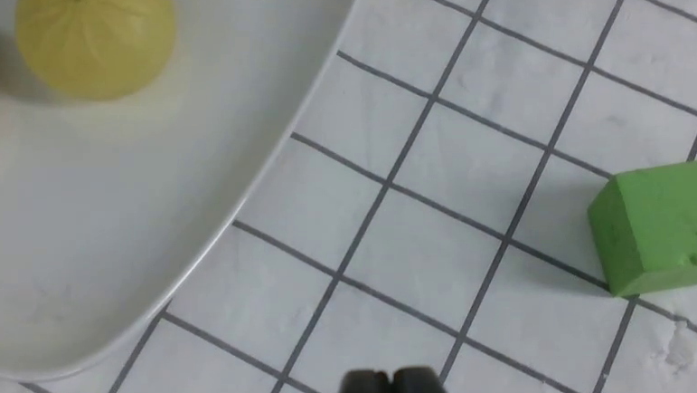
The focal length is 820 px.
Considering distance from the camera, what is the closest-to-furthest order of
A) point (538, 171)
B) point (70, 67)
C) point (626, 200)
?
point (626, 200)
point (70, 67)
point (538, 171)

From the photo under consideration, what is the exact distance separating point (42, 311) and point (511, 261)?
0.533 ft

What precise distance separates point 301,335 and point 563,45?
0.154 metres

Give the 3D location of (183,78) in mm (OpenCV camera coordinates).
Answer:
(-62, -45, 313)

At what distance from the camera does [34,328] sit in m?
0.273

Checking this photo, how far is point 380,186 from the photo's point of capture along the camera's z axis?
302 mm

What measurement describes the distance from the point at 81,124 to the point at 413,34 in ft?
0.432

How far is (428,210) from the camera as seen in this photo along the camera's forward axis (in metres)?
0.298

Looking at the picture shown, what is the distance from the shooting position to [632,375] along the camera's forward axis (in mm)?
275

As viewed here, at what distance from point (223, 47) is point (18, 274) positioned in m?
0.112

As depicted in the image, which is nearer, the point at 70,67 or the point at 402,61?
the point at 70,67

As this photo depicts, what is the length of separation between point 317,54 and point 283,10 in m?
0.032

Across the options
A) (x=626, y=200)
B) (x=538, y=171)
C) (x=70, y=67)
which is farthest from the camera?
(x=538, y=171)

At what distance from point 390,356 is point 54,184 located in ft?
0.444

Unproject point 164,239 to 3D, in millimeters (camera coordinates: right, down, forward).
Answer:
(-64, 15, 286)

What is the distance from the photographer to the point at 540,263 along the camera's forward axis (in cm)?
29.1

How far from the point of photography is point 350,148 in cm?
30.8

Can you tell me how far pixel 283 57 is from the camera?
314 millimetres

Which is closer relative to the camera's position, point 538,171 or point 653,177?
point 653,177

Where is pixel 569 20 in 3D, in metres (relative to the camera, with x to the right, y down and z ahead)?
(0.088, -0.070, 0.330)

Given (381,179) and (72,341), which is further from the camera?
(381,179)

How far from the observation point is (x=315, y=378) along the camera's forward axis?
27.5 cm

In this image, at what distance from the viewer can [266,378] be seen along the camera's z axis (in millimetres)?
275
